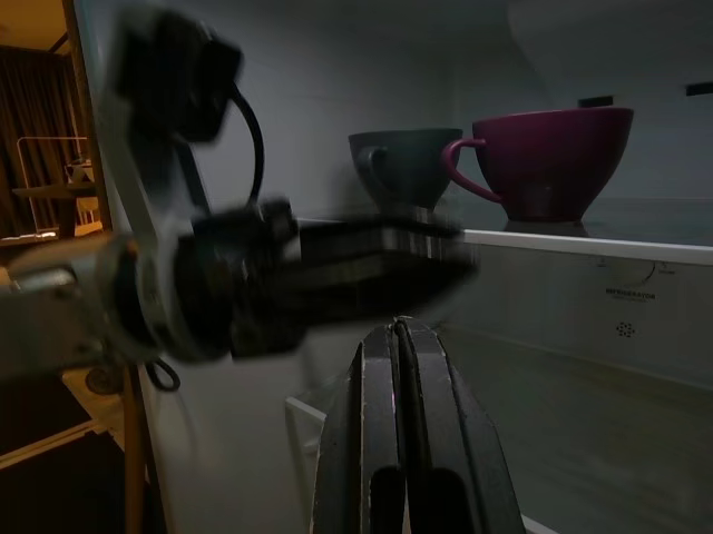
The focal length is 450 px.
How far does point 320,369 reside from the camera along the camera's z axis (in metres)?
0.463

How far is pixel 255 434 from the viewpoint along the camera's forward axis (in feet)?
1.382

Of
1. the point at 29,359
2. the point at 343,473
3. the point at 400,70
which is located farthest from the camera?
the point at 400,70

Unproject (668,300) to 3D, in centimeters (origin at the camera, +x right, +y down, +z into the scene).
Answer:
(30.7, 3.9, 44.2)

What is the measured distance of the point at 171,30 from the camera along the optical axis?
0.150 meters

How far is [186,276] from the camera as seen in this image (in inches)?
6.38

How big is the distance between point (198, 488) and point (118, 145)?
13.53 inches

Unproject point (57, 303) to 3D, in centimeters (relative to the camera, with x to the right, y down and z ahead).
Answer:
(-11.5, 1.6, 17.3)

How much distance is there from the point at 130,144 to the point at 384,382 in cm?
12.5

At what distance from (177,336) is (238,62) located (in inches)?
4.21

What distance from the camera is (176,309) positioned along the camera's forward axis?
0.163 metres

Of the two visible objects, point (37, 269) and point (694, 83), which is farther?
point (694, 83)

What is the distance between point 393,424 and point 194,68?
0.140 metres

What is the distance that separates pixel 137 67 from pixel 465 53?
48.7 centimetres

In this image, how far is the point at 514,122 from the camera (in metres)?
0.281

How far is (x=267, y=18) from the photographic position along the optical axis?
1.235 feet

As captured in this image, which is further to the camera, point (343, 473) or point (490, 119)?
point (490, 119)

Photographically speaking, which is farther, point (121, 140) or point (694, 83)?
point (694, 83)

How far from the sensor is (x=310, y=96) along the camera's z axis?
0.416 meters

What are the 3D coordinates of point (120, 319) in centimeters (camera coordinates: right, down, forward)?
(-9.1, 2.3, 17.4)

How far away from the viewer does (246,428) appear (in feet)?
1.359

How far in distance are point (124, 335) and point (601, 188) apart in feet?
0.975

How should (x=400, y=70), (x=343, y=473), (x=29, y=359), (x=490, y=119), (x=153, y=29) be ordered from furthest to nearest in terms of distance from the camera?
(x=400, y=70)
(x=490, y=119)
(x=29, y=359)
(x=153, y=29)
(x=343, y=473)
